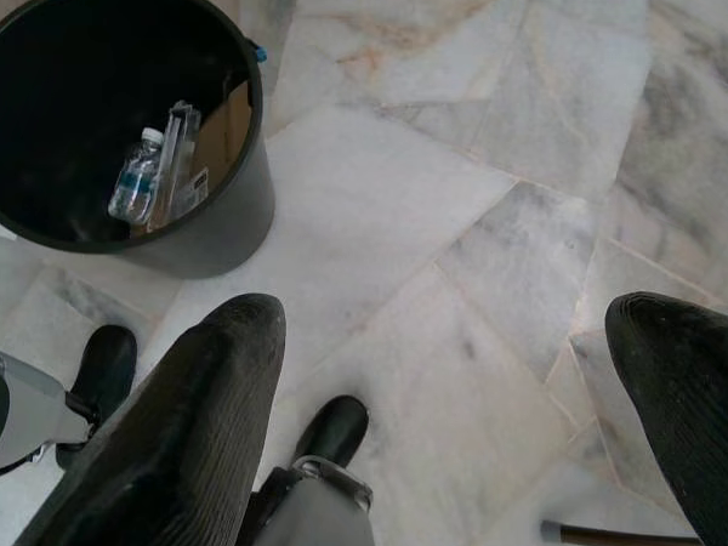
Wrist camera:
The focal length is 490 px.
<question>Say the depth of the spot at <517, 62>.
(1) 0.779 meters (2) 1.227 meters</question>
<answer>1</answer>
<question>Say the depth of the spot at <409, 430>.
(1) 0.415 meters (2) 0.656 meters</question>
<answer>2</answer>
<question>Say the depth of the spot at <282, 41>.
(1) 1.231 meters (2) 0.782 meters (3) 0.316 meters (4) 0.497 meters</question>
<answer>2</answer>
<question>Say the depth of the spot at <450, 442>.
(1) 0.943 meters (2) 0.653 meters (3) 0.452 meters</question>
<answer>2</answer>
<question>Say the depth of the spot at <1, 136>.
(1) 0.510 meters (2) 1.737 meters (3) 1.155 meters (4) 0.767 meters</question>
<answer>1</answer>
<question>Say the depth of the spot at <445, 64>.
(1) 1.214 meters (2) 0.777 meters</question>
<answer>2</answer>
